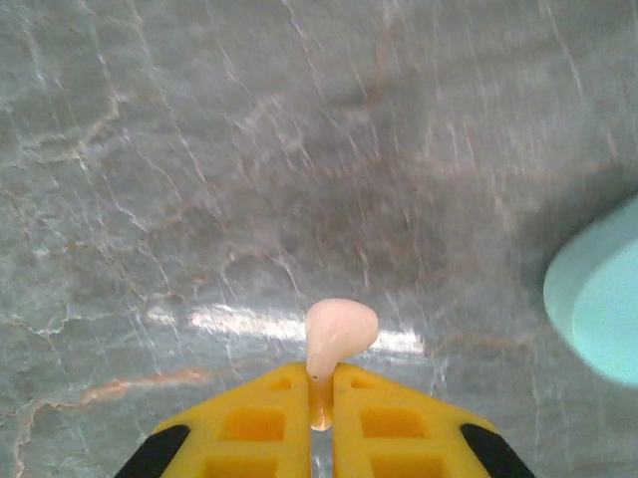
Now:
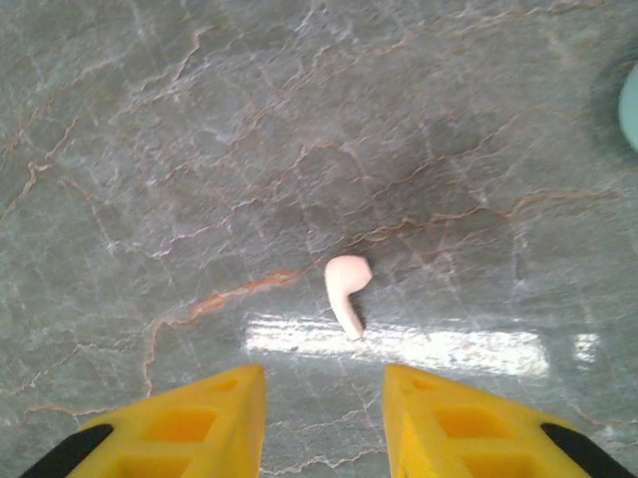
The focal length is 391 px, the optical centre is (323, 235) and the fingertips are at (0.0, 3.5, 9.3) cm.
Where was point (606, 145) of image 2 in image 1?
[527, 305]
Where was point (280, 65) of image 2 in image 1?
[216, 159]
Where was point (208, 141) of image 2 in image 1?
[120, 223]
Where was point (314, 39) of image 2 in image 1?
[259, 141]
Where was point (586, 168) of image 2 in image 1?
[507, 321]
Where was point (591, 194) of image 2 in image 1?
[507, 344]
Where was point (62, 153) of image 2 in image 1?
out of view
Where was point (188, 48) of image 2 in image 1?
[104, 112]
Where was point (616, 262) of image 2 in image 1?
[517, 403]
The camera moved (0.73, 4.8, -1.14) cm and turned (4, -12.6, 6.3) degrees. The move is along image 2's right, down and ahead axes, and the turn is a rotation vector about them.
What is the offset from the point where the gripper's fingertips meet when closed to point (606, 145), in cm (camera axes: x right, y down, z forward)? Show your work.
Same point in image 1: (527, 305)
Lens distortion: small
Corrected for the turn = (527, 305) rotated by (-4, 12.6, -6.3) degrees = (667, 315)
Shift in y = 315 - 145 = 170 px
Pixels from centre = 315 - 235 = 80 px
Depth = (focal length · move down - pixels from centre · move ahead) / shift = (391 · 4.8 - 80 · (-1.14)) / 170 = (1876.8 - (-91.2)) / 170 = 1968 / 170 = 11.6 cm
Right of the camera = (x - centre x) · depth / focal length = (606 - 323) · 11.6 / 391 = 8.4 cm
Down from the camera = (y - centre y) · depth / focal length = (145 - 235) · 11.6 / 391 = -2.7 cm
Offset = (right, down, depth) - fingertips = (8.4, -2.7, 11.6) - (0.0, 3.5, 9.3) = (8.4, -6.2, 2.3) cm
Would closing now pinch that exact spot? no
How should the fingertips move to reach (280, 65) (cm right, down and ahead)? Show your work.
Same point in image 1: (216, 159)
Lens distortion: small
Corrected for the turn = (216, 159) rotated by (-4, 12.6, -6.3) degrees = (299, 196)
Shift in y = 196 - 65 = 131 px
Pixels from centre = 196 - 235 = -39 px
Depth = (focal length · move down - pixels from centre · move ahead) / shift = (391 · 4.8 - (-39) · (-1.14)) / 131 = (1876.8 - 44.46) / 131 = 1832.34 / 131 = 14.0 cm
Right of the camera = (x - centre x) · depth / focal length = (280 - 323) · 14.0 / 391 = -1.5 cm
Down from the camera = (y - centre y) · depth / focal length = (65 - 235) · 14.0 / 391 = -6.1 cm
Offset = (right, down, depth) - fingertips = (-1.5, -6.1, 14.0) - (0.0, 3.5, 9.3) = (-1.5, -9.6, 4.7) cm
Would closing now pinch that exact spot? no
